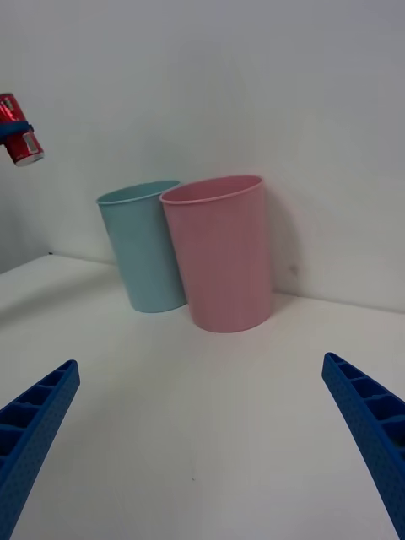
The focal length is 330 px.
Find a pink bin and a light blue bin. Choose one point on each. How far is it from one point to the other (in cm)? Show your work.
Pink bin: pixel (221, 246), depth ≈ 47.3 cm
Light blue bin: pixel (137, 228), depth ≈ 56.4 cm
Gap across the image ≈ 14.2 cm
Depth gap = 56.4 - 47.3 = 9.1 cm
Distance = √(gap across the image² + depth gap²) = √(14.2² + 9.1²) = 16.9 cm
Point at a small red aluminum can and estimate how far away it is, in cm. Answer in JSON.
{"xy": [21, 148], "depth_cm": 49.5}
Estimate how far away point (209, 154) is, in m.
0.60
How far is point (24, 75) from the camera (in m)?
0.80
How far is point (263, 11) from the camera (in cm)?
44.4
